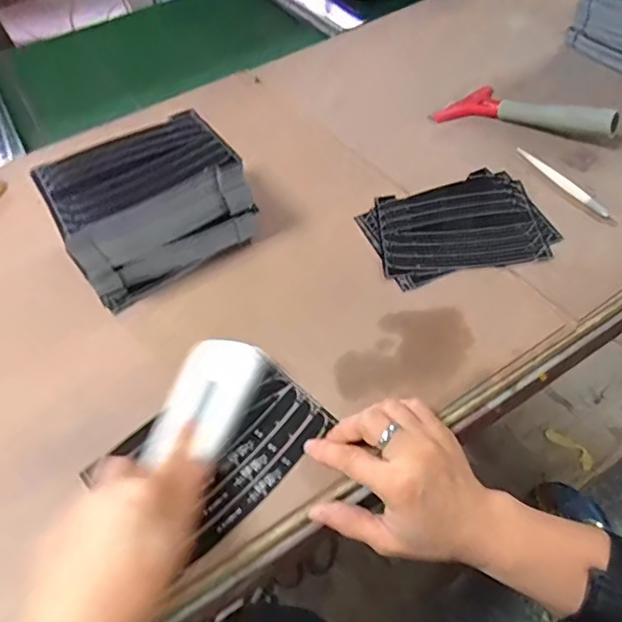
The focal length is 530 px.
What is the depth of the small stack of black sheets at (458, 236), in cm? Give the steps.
Edge pixels: (371, 246), (539, 209)
Real size ≈ 17.5 cm
Size in pixels = √((539 - 371)² + (246 - 209)²) = 172 px
Depth = focal length · real size / size in pixels = 530 · 17.5 / 172 = 53.9 cm
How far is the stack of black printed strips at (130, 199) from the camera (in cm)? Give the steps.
Edge pixels: (64, 246), (242, 162)
Real size ≈ 19.3 cm
Size in pixels = √((242 - 64)² + (246 - 162)²) = 197 px
Depth = focal length · real size / size in pixels = 530 · 19.3 / 197 = 51.9 cm
